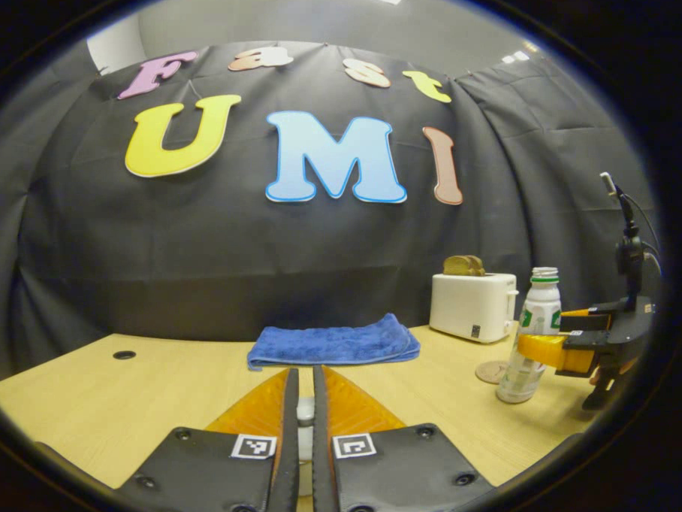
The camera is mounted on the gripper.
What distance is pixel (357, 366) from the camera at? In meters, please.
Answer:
Roughly 0.429 m
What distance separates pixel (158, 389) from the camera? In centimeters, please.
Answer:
Roughly 24.5 cm
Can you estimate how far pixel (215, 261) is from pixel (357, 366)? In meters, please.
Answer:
Roughly 0.417 m
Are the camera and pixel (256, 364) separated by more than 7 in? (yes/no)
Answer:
Yes
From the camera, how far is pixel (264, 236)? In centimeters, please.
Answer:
Roughly 54.6 cm
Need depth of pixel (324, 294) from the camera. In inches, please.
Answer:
Roughly 23.1 in
